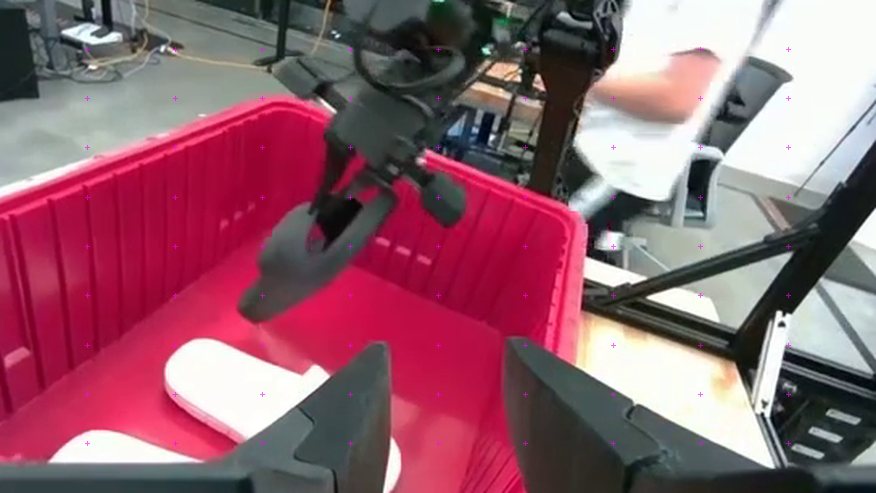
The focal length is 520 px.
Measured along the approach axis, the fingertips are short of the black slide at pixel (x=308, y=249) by 34.1 cm.
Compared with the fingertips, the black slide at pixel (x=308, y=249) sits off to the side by 9.6 cm left.
